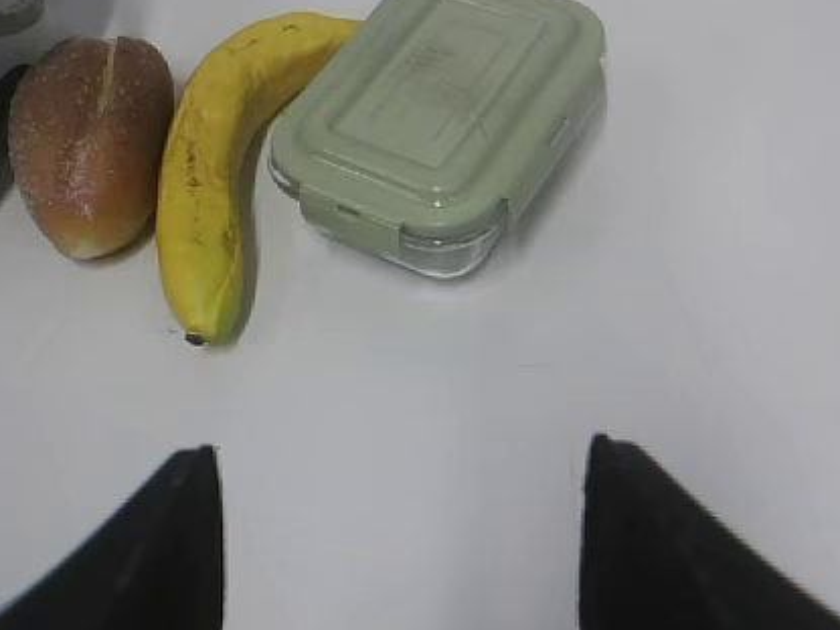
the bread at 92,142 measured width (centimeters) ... 6.2
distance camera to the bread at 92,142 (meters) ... 0.410
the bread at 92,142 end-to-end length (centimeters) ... 9.7
